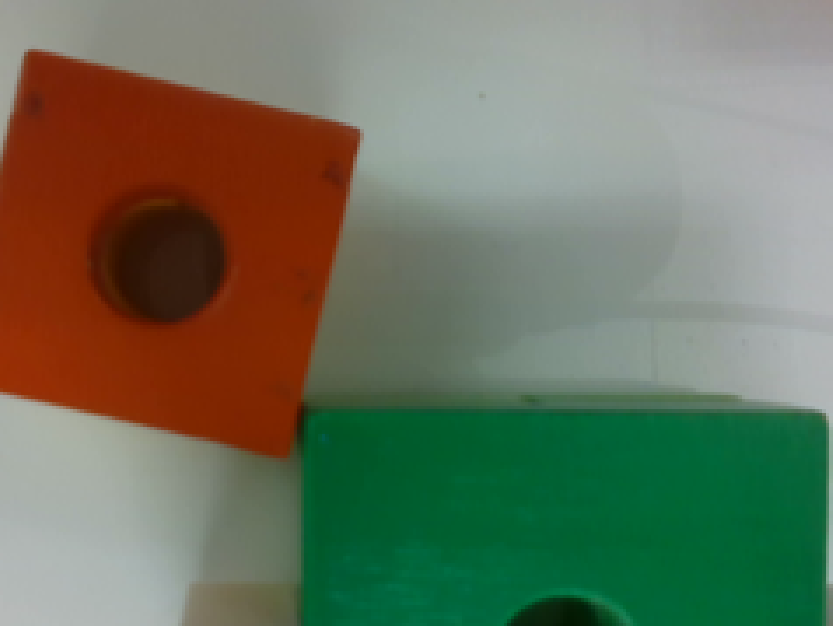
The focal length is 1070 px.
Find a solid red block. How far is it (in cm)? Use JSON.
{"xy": [166, 222], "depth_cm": 11.9}
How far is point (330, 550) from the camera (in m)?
0.111
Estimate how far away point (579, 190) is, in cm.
14.5
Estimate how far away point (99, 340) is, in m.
0.112
